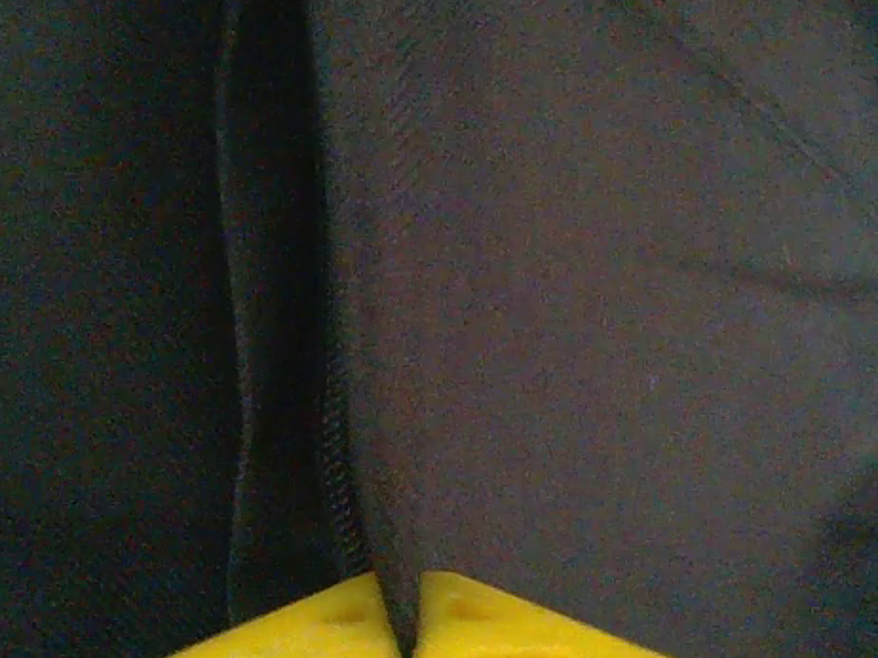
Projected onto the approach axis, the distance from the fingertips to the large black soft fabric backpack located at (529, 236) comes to 82 mm.
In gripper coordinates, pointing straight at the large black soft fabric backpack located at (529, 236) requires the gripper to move up.
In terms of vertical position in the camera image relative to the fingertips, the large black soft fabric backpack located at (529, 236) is further up.
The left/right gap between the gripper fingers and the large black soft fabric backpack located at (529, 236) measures 26 mm to the right.
